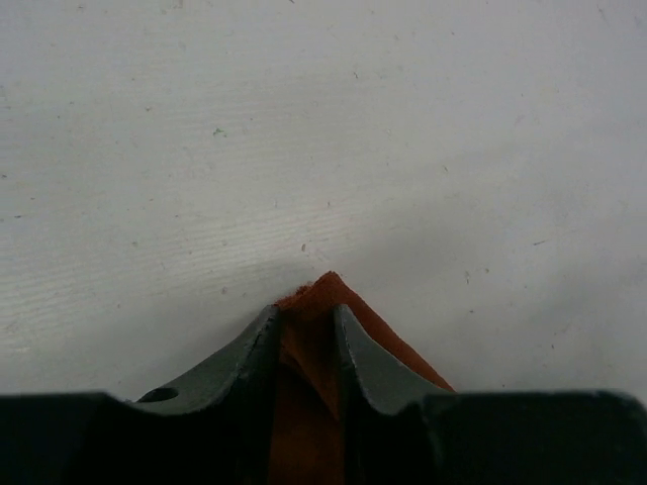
1. How far away is the brown cloth seen at (306, 455) from the hand's fingertips? Roughly is fine.
3 inches.
